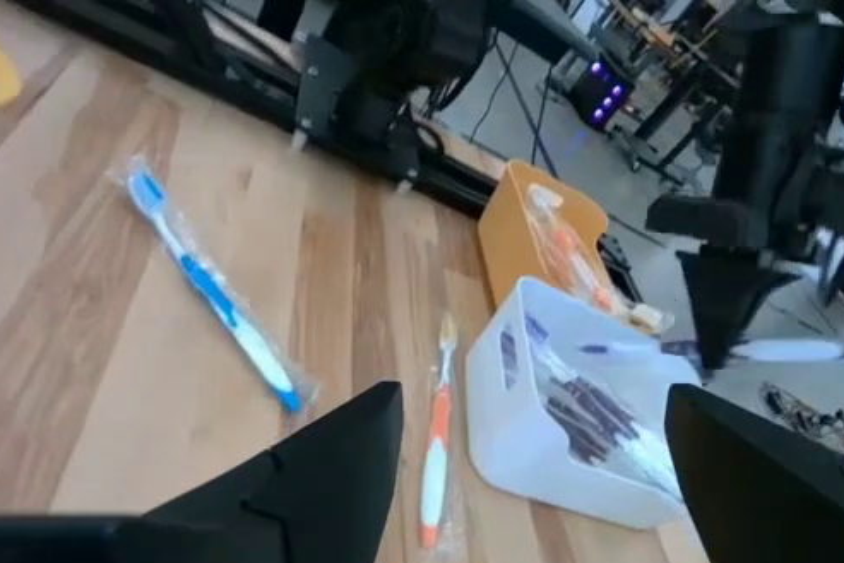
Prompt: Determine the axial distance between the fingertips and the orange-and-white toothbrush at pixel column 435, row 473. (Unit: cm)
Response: 19.2cm.

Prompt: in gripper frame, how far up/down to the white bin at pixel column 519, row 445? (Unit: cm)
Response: 14.3cm down.

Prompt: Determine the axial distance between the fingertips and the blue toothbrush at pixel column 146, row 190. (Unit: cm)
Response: 25.2cm.

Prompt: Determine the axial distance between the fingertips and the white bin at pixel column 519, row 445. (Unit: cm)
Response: 19.7cm.

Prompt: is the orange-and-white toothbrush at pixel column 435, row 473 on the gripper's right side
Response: No.

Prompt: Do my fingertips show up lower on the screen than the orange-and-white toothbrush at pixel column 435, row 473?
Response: No.

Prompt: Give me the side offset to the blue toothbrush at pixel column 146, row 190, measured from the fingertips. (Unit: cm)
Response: 22.0cm left.

